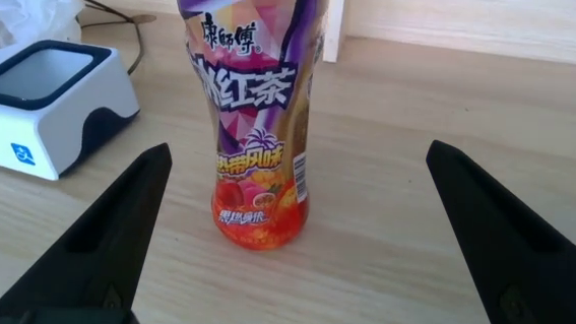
The camera sees point [238, 320] at a depth of 0.19 meters.
The range offset of point [315, 241] beyond point [252, 121] is 0.08 meters.
From the lens, point [72, 178] is about 0.27 meters away.
Along the camera's viewing axis, point [551, 275] is 0.07 meters out.
Point [170, 199] appears at a camera distance of 0.26 meters.
The camera is separated from point [9, 277] by 0.21 meters.
